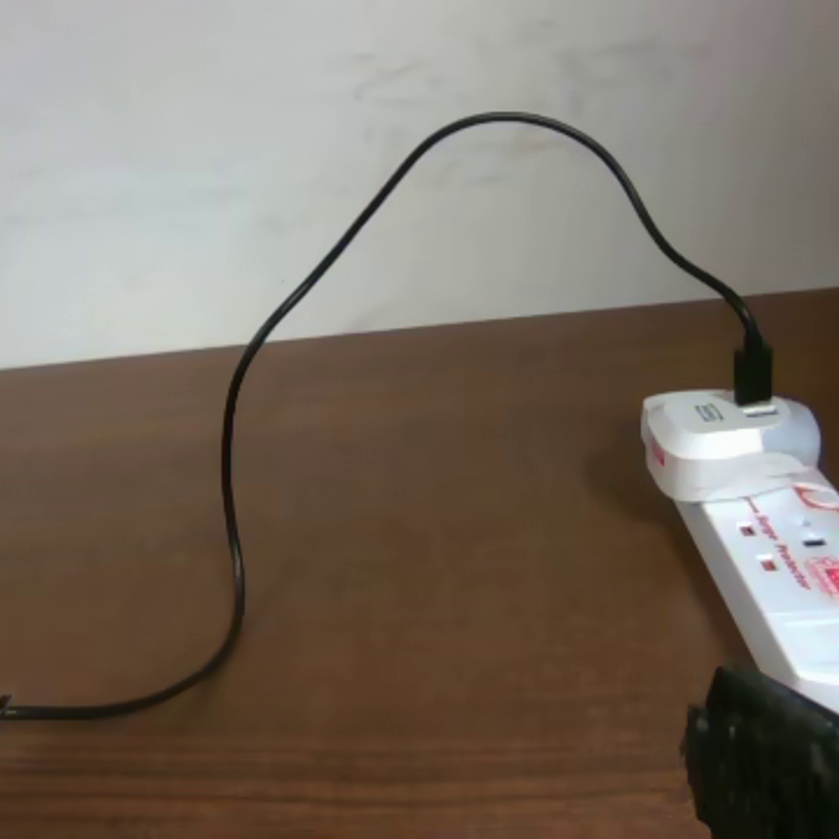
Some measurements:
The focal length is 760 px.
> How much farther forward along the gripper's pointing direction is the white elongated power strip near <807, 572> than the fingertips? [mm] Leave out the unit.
175
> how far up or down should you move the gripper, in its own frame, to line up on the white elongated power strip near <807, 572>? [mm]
108 down
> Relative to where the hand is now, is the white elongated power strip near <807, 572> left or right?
right
